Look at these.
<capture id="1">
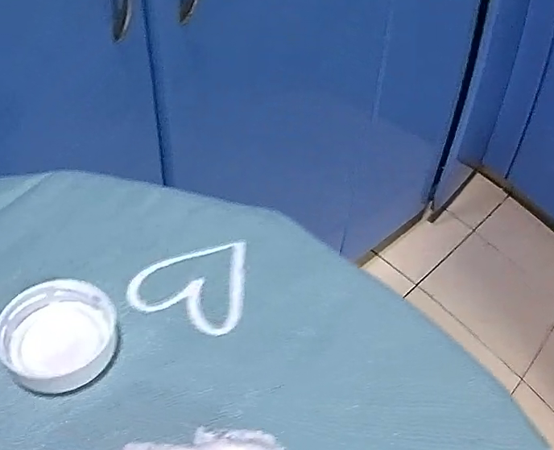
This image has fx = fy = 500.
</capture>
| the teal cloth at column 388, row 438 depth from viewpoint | 13.8 centimeters |
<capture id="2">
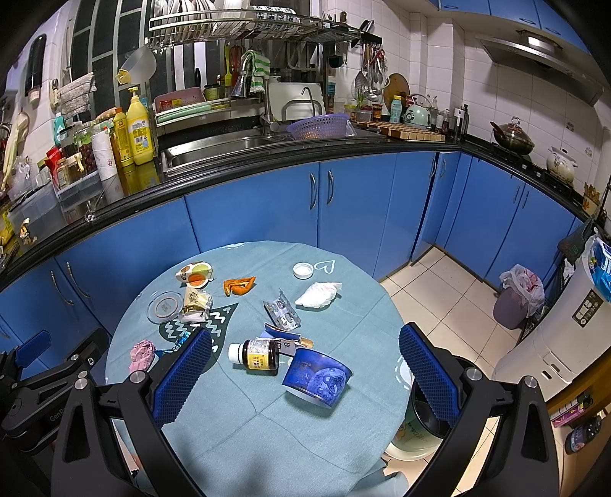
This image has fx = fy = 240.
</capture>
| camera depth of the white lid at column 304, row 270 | 48.1 centimeters |
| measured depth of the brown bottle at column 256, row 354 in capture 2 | 29.4 centimeters |
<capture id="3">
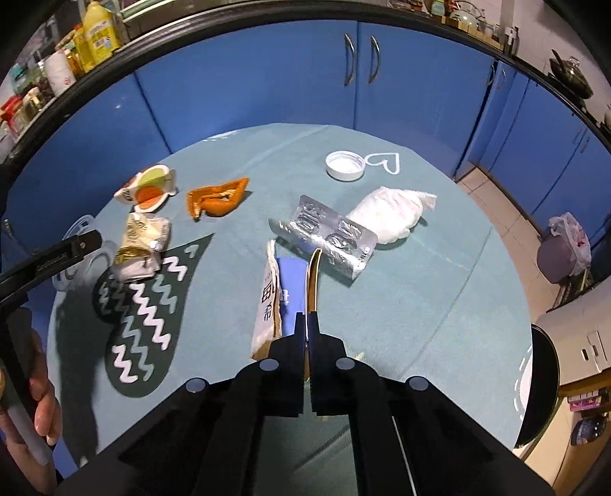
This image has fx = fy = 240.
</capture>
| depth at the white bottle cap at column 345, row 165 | 22.4 centimeters |
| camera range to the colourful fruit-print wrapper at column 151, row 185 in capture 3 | 21.1 centimeters |
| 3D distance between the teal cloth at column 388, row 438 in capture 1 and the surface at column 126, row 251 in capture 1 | 11.7 centimeters |
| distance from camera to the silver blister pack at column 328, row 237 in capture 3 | 16.6 centimeters |
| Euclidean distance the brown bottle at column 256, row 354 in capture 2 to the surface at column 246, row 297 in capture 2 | 15.4 centimeters |
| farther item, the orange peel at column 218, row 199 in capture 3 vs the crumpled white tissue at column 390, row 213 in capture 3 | The orange peel |
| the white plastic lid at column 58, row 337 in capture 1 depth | 14.1 centimeters |
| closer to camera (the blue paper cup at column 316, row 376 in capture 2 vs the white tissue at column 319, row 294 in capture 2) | The blue paper cup |
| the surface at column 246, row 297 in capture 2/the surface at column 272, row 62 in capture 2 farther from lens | The surface at column 272, row 62 in capture 2 |
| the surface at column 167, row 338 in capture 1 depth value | 15.6 centimeters |
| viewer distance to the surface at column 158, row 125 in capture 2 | 58.4 centimeters |
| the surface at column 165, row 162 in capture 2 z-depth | 53.3 centimeters |
